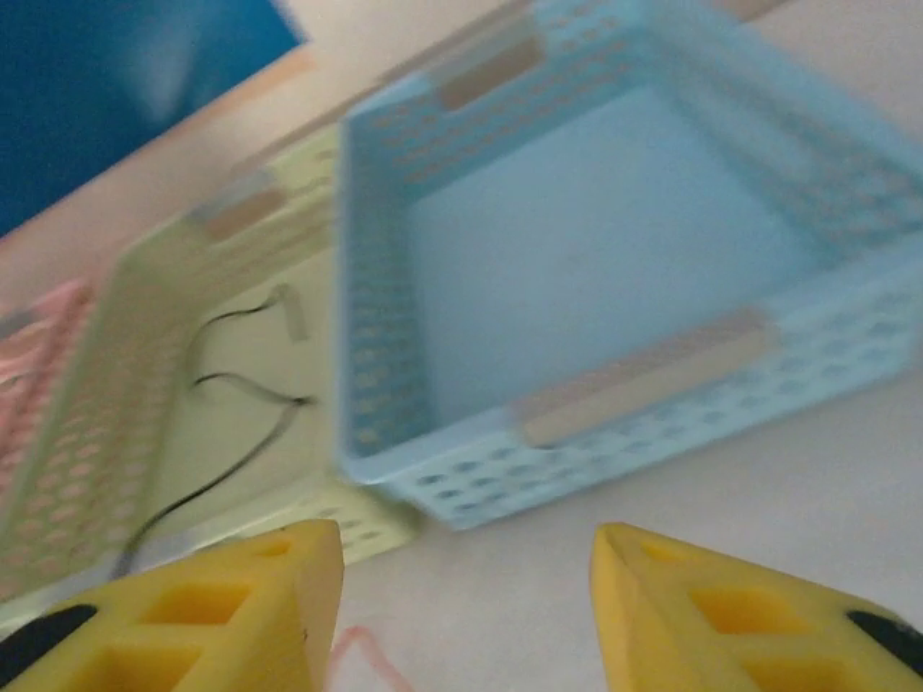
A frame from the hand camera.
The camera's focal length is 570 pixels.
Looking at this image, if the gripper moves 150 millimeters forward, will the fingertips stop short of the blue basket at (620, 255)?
Yes.
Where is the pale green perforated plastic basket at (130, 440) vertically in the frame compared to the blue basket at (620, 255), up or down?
Down.
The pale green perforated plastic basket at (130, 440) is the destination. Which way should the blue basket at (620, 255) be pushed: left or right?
Left.
